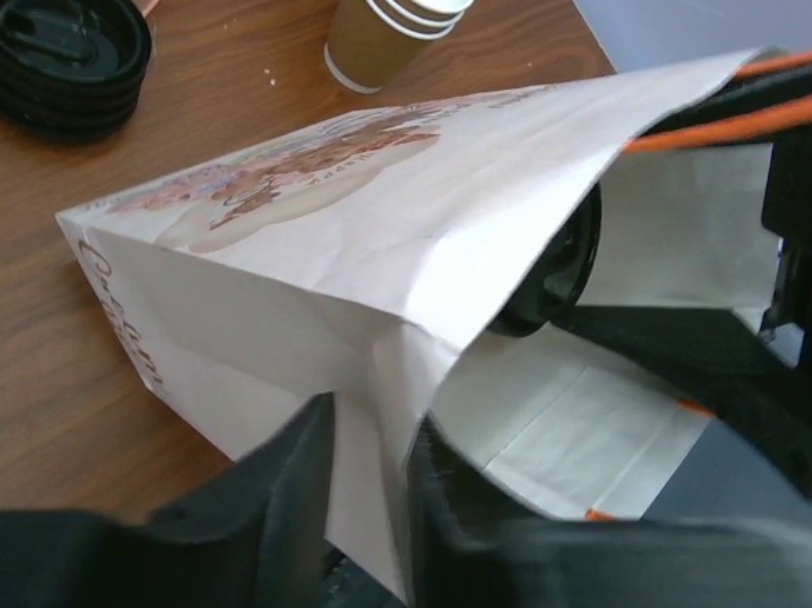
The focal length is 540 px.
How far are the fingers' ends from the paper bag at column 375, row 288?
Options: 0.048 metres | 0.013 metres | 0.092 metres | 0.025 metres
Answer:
0.048 metres
